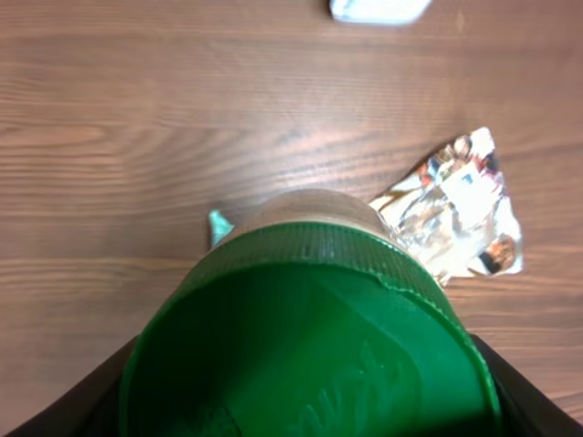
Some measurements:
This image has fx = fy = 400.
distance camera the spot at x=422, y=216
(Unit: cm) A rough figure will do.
38
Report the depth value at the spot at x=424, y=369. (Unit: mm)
65
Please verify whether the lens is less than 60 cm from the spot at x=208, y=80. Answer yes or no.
Yes
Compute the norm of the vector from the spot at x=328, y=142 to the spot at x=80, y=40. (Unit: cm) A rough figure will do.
25
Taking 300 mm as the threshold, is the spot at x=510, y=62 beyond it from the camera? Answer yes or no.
Yes
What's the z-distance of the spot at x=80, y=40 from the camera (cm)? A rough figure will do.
36
